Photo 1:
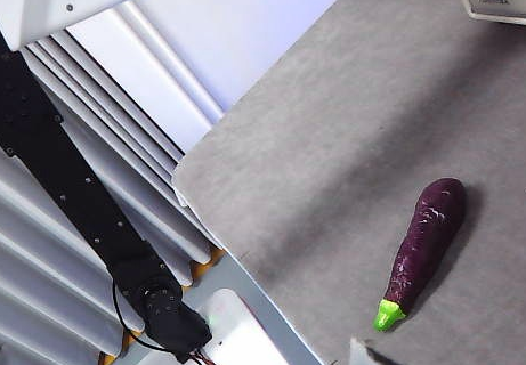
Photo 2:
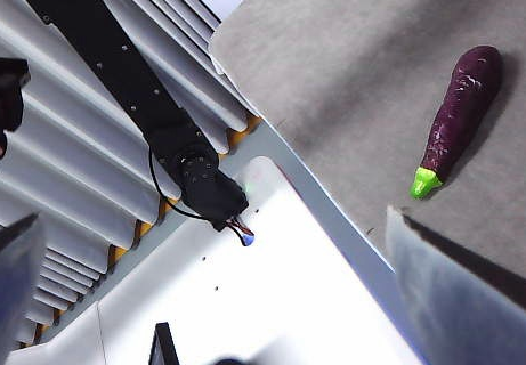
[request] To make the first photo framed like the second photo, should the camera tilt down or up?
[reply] Down
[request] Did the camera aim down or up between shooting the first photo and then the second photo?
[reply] Down
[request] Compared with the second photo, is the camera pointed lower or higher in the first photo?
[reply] Higher
